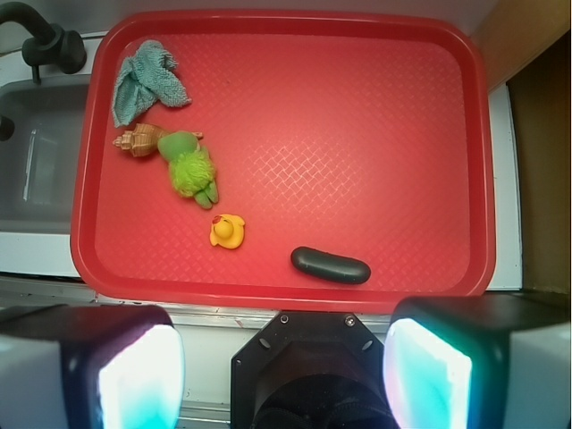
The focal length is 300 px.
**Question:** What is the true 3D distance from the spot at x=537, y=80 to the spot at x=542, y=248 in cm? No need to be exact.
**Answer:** about 17 cm

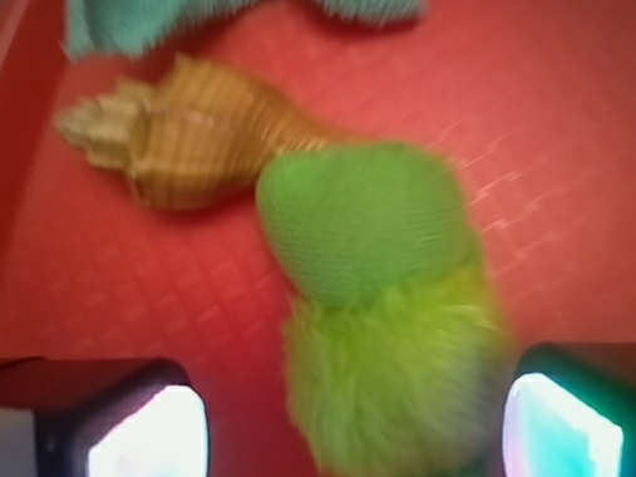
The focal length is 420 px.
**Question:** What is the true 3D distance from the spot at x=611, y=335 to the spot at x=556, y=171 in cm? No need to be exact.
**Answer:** about 4 cm

